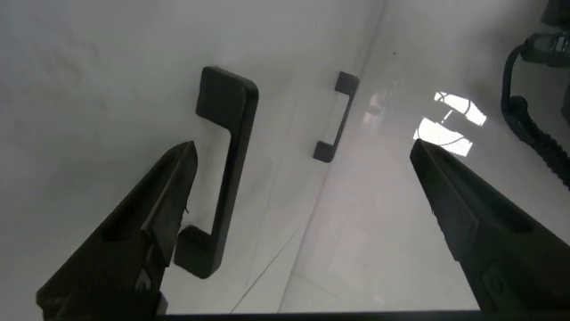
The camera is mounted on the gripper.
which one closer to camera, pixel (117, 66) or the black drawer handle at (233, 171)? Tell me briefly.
The closer one is pixel (117, 66).

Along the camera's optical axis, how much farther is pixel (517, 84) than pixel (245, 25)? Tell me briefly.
My estimate is 284 mm.

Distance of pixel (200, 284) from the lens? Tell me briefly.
I'd say 216 mm.

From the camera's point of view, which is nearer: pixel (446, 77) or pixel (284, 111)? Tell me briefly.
Should be pixel (284, 111).

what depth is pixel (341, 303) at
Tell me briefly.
664 mm from the camera.

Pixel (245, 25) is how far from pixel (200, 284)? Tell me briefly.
I'd say 178 mm.

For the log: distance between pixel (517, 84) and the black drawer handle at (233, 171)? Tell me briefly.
Estimated: 486 mm.

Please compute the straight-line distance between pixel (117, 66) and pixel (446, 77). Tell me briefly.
They're about 502 mm apart.

